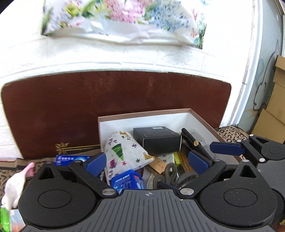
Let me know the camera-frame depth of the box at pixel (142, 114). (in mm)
387
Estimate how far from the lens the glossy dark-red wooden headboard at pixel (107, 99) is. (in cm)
34.0
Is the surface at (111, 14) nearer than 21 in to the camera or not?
yes
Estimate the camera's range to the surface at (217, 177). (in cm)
7.3
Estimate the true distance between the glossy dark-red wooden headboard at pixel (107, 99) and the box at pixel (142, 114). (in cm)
11.1
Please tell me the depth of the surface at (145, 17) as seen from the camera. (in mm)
248
